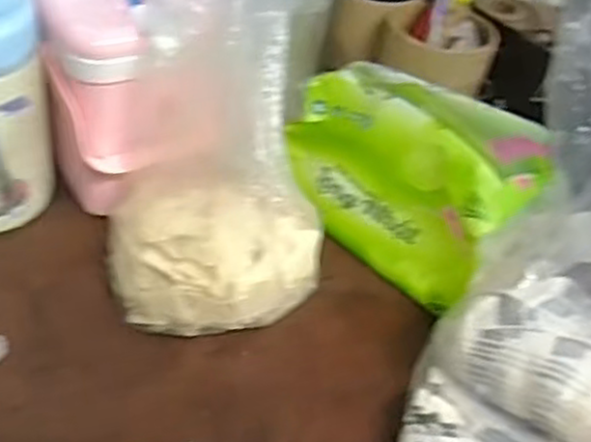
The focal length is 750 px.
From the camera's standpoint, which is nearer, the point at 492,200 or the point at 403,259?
the point at 492,200

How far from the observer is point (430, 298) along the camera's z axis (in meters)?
0.509

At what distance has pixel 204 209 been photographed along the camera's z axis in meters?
0.480

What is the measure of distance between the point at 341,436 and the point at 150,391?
112 millimetres

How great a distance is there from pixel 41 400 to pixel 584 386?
0.291 meters

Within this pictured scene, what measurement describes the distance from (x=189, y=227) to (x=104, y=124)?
9.0 cm

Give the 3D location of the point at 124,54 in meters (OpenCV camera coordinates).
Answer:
(-0.107, -0.105, 0.461)

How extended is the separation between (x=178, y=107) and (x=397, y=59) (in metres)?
0.197

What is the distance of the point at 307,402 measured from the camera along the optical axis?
17.49 inches

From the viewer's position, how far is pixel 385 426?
0.437 m

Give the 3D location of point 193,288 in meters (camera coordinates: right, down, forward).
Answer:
(-0.061, 0.040, 0.444)

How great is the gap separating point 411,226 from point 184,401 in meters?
0.192

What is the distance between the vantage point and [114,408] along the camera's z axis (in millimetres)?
425

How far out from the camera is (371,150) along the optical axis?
0.511 metres

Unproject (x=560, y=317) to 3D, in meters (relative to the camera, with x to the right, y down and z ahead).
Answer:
(0.145, 0.053, 0.436)

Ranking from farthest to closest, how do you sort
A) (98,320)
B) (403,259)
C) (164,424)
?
(403,259) → (98,320) → (164,424)

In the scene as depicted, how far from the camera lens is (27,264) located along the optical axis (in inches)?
19.49

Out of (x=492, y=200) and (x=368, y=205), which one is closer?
(x=492, y=200)

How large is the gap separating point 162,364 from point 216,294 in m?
0.055

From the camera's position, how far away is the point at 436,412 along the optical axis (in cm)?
42.8

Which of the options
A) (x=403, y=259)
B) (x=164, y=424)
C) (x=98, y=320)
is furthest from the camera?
(x=403, y=259)

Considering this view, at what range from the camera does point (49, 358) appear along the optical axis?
44.0cm
